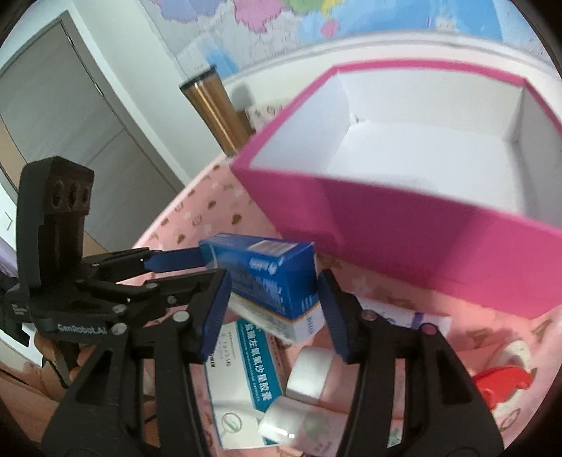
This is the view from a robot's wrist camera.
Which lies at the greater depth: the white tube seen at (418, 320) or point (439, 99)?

point (439, 99)

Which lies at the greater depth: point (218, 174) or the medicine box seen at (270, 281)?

point (218, 174)

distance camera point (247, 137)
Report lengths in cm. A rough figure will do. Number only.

45

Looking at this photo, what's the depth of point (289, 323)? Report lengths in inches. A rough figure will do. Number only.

4

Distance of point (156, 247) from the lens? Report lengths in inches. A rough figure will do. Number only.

14

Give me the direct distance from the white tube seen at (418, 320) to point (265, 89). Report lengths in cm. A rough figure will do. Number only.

50

